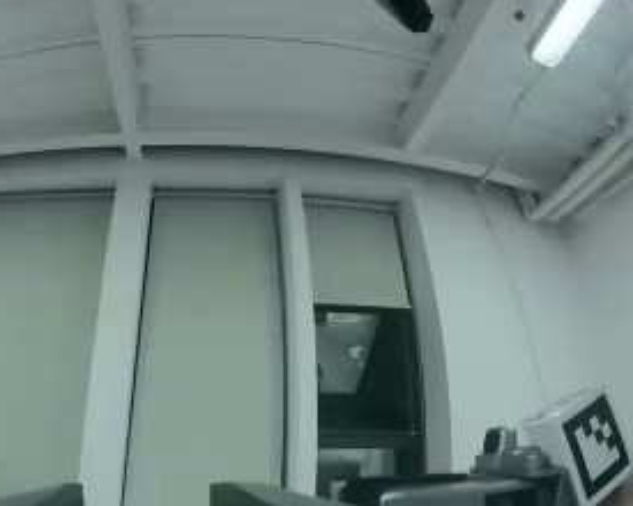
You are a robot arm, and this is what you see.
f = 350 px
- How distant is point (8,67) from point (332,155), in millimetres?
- My estimate is 2131 millimetres.
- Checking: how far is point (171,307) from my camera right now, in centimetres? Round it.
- It's about 182 centimetres away.
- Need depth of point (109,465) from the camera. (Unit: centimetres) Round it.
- Approximately 121 centimetres.
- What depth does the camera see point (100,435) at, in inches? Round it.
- Approximately 49 inches.
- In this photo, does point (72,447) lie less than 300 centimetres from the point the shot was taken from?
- Yep
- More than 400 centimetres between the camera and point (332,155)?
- Nope
